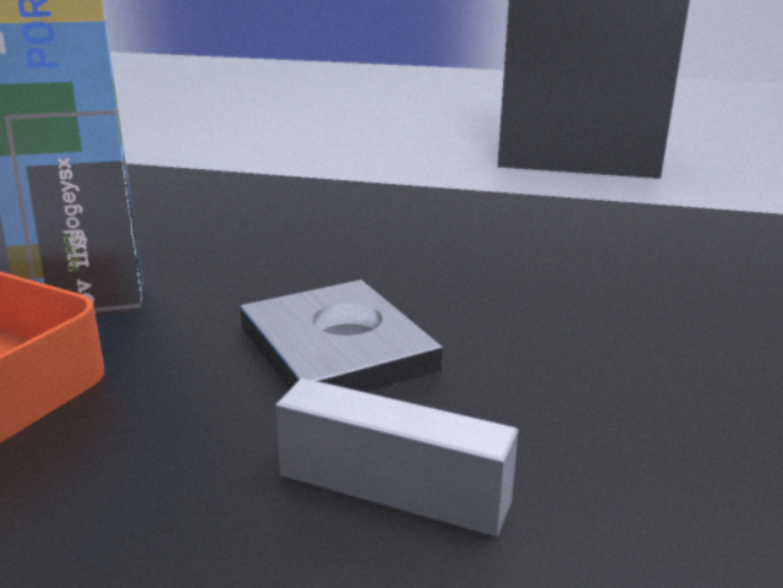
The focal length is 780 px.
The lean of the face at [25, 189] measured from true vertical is 11°.
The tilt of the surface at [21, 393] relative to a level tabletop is 90°.
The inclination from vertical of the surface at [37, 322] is 0°.
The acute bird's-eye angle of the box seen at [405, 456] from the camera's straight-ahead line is 68°.
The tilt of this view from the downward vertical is 65°.
